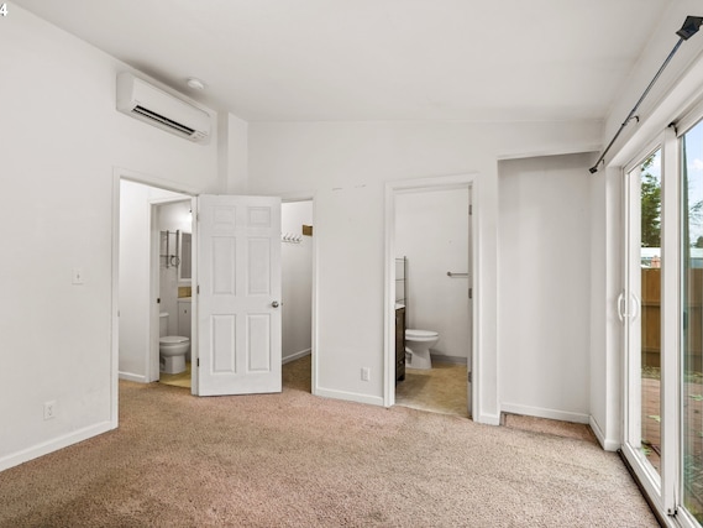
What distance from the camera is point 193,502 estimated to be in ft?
6.66

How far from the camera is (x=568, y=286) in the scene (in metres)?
3.25

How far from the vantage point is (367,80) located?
2.85 meters

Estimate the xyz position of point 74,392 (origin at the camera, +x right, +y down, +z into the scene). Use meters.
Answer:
(-1.86, 0.86, 2.72)

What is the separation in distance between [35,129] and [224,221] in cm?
158

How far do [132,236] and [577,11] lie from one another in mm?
4165

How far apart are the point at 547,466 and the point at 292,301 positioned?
11.8 feet

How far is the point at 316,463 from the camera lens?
2.46 metres

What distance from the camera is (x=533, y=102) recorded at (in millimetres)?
2844

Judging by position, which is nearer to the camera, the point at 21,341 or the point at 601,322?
the point at 21,341

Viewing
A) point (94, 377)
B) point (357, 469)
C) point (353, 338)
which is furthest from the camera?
point (353, 338)

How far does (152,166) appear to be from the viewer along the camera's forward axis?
10.8 feet

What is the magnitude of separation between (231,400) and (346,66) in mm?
2887

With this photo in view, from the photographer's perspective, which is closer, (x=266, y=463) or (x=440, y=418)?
(x=266, y=463)

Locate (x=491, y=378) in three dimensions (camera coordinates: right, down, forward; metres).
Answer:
(1.08, 0.89, 3.19)

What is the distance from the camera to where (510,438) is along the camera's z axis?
9.47 ft

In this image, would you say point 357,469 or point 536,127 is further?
point 536,127

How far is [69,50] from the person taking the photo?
8.69ft

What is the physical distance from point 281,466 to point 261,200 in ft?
7.76

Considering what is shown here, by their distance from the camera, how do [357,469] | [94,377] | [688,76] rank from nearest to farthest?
[688,76], [357,469], [94,377]

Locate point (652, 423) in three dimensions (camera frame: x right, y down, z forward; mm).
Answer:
(1756, 929, 2400)

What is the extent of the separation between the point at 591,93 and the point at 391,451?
2622 millimetres

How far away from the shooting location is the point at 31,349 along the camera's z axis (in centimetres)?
248
